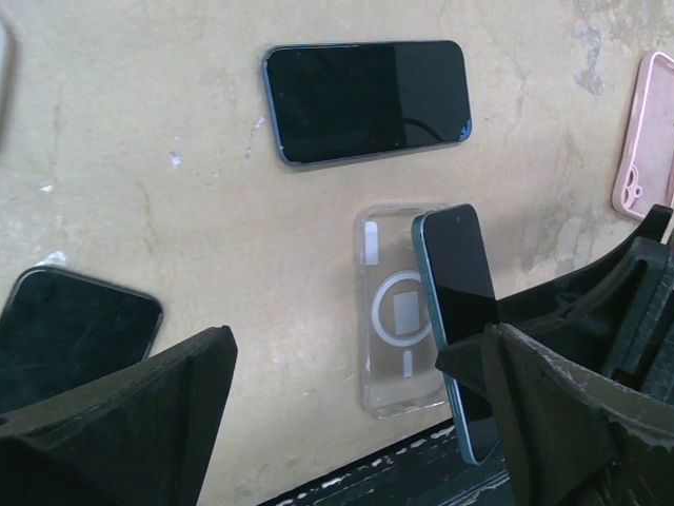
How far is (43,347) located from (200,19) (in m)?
0.196

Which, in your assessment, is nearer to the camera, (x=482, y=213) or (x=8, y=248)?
(x=8, y=248)

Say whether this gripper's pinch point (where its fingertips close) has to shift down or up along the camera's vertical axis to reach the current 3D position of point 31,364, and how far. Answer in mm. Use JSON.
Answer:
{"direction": "down", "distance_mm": 30}

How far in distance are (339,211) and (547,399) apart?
8.81 inches

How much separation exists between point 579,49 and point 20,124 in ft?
1.307

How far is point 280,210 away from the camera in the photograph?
0.290 meters

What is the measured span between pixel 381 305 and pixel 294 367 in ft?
0.240

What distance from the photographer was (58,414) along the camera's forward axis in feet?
0.261

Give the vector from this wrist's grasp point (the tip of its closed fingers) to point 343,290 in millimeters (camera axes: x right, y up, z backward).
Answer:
(-2, 1, -162)

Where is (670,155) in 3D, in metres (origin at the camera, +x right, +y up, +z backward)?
(0.329, 0.096, -0.412)

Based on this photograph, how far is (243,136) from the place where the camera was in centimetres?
28.0

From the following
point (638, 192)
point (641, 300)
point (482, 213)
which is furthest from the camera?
point (638, 192)

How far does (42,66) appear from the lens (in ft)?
0.801

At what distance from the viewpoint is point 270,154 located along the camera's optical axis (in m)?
0.286

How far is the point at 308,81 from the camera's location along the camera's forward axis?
282 millimetres

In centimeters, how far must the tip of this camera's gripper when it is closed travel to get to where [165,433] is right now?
6.5

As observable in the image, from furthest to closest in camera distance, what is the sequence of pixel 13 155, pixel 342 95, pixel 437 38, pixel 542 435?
pixel 437 38 → pixel 342 95 → pixel 13 155 → pixel 542 435

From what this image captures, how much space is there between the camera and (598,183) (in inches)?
15.15

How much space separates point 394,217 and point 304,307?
8.8 cm

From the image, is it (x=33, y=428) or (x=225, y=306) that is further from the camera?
(x=225, y=306)

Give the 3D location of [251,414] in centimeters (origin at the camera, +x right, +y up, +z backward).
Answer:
(-5.4, -10.4, -29.6)

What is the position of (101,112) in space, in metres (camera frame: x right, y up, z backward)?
(-0.124, 0.075, -0.254)

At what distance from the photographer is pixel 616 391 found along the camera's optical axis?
0.271ft

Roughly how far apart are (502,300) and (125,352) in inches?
8.99

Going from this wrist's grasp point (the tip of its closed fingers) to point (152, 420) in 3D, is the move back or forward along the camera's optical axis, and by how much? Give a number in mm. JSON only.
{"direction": "back", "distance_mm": 50}

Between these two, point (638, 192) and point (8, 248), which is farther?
point (638, 192)

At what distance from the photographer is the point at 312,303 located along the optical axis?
0.994 ft
